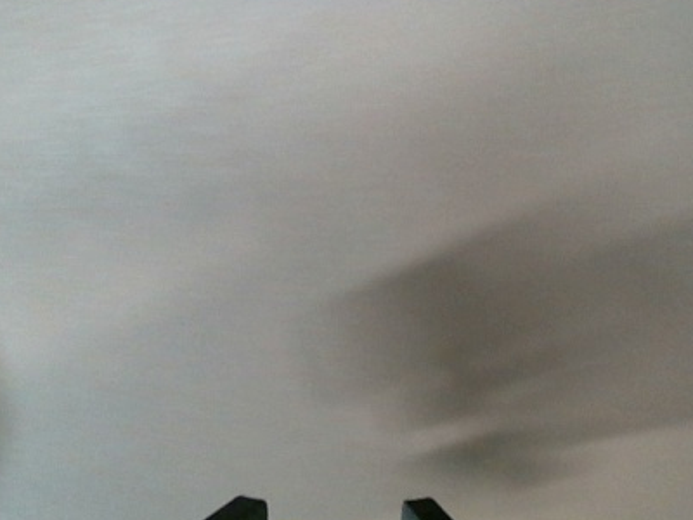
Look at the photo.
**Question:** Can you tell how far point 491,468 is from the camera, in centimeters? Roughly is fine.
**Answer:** 19 cm.

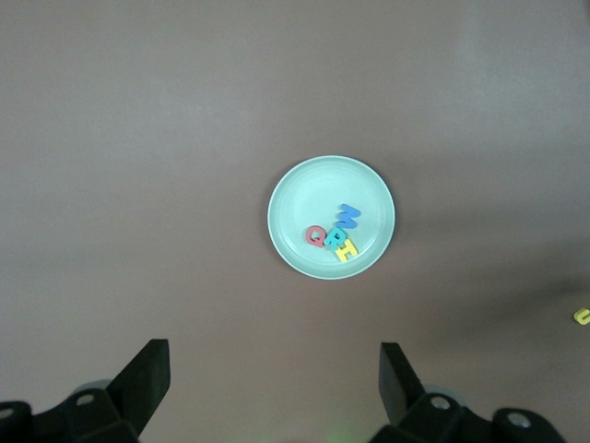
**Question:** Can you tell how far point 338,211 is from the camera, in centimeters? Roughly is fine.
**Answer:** 58 cm.

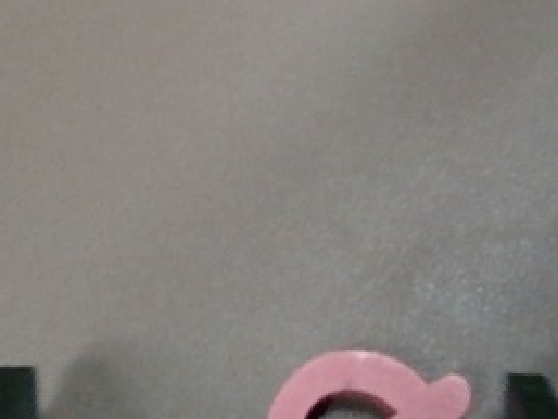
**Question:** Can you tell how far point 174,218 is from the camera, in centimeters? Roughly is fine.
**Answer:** 18 cm.

